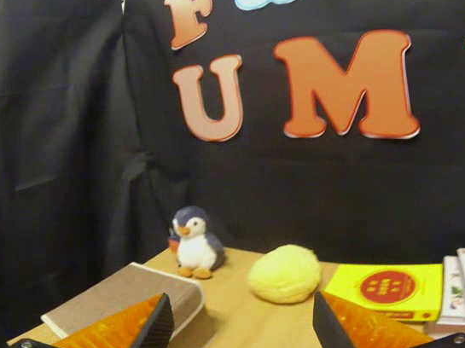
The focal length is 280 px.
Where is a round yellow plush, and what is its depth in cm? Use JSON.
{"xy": [284, 273], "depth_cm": 58.1}
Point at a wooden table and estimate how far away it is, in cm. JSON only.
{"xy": [238, 338], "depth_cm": 50.1}
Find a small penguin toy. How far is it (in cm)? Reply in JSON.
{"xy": [196, 243], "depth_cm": 75.8}
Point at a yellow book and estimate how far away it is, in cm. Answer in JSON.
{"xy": [386, 289], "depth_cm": 50.3}
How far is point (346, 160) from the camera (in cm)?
71.8
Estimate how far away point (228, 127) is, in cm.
91.0
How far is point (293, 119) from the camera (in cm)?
76.8
